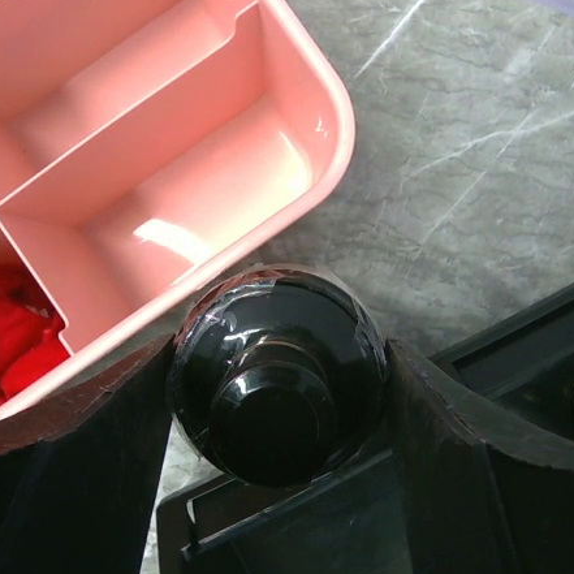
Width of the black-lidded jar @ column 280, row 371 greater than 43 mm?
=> yes
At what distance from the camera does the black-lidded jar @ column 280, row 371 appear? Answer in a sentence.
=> From where the picture was taken, the black-lidded jar @ column 280, row 371 is about 104 mm away.
